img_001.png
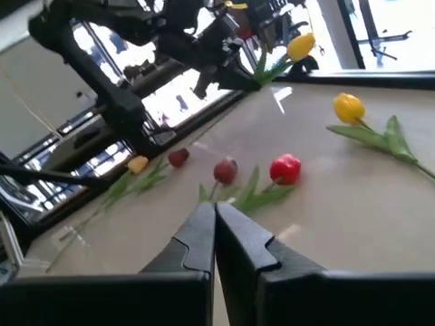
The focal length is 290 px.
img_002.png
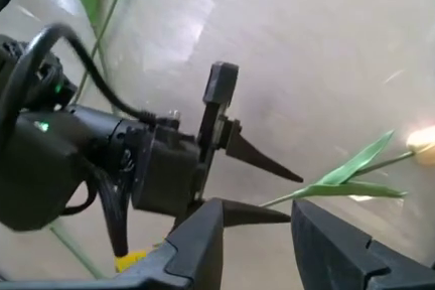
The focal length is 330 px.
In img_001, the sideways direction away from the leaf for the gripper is left.
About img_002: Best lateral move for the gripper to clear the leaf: left.
